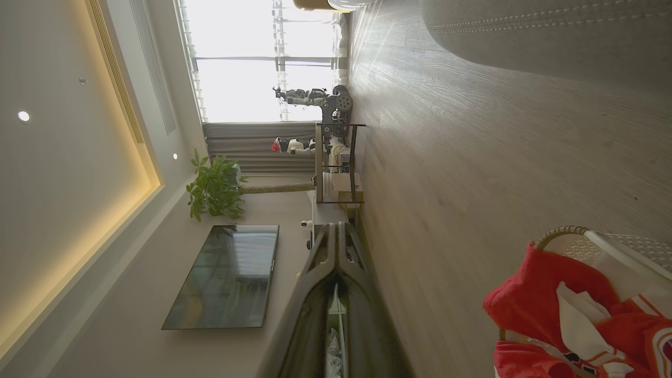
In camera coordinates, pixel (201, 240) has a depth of 2.70 metres.
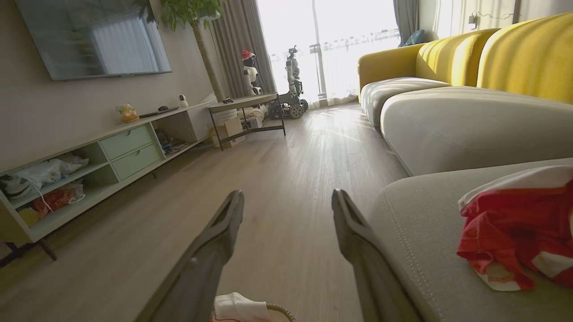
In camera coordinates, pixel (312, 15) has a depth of 3.39 metres.
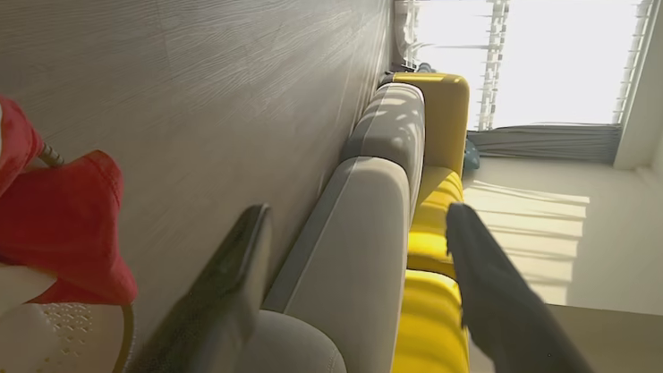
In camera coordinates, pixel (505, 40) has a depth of 3.58 metres.
